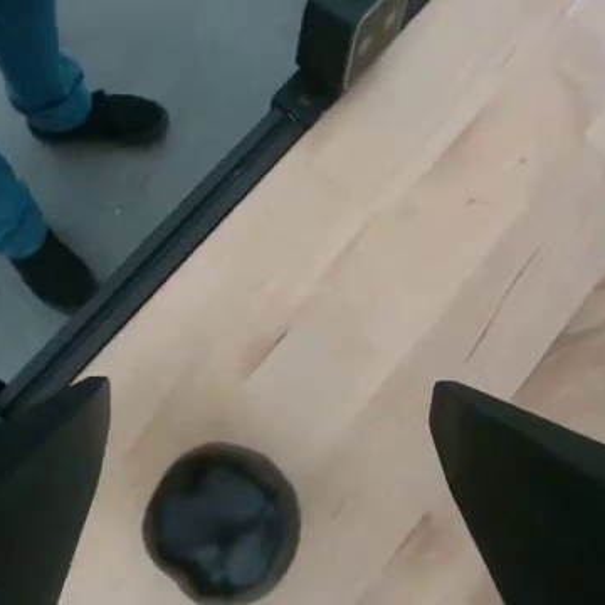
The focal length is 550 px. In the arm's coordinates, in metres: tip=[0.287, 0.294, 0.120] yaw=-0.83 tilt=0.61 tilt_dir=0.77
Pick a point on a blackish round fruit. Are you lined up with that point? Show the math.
Blackish round fruit: at (220, 520)
Spot straight below the gripper: (260, 422)
Offset right in the image ~ -0.015 m
Offset up in the image ~ -0.034 m
Image right, in the arm's axes = (cos(yaw), sin(yaw)) = (cos(-0.83), sin(-0.83)) = (0.675, -0.738)
Image up, in the arm's axes = (-sin(yaw), cos(yaw)) = (0.738, 0.675)
Move = offset right * image right + offset up * image up = -0.015 * (0.675, -0.738) + (-0.034) * (0.738, 0.675) = (-0.035, -0.012) m
Target = tip + move = (0.287, 0.294) + (-0.035, -0.012) = (0.252, 0.282) m
Distance to move = sqrt((-0.035)**2 + (-0.012)**2) = 0.037 m
Lined up (within 0.02 m)? 0.037 >= 0.02, so no
